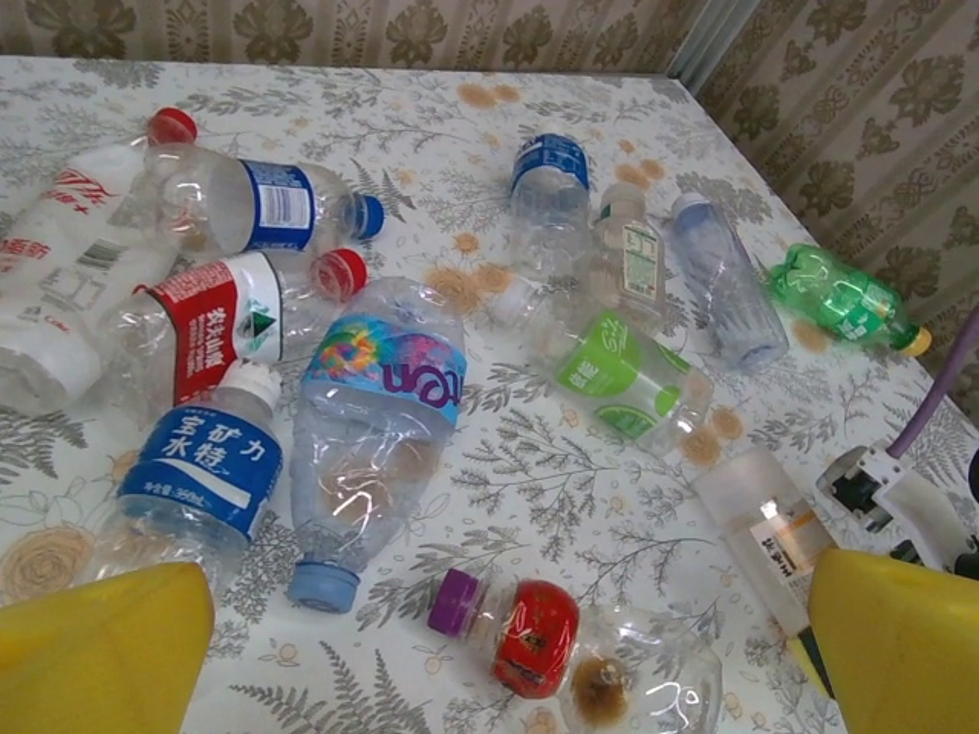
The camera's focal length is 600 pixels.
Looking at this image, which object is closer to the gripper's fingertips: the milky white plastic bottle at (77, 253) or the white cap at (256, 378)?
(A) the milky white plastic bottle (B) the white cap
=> (B)
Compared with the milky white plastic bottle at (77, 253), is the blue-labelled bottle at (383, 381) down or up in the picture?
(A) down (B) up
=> (A)
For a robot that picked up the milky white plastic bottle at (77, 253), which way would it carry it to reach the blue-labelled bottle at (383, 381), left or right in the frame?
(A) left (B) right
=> (B)
